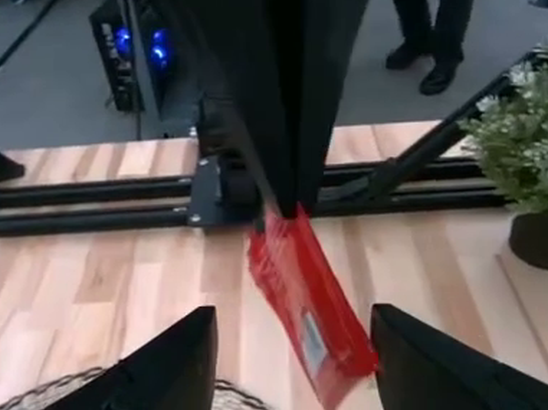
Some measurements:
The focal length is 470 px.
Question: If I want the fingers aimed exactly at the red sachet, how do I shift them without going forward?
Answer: Lining up the fingers on the red sachet means moving them 0 mm left and 5 mm up.

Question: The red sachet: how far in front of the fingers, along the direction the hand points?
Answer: Projected onto the approach axis, the distance from the fingertips to the red sachet comes to 29 mm.

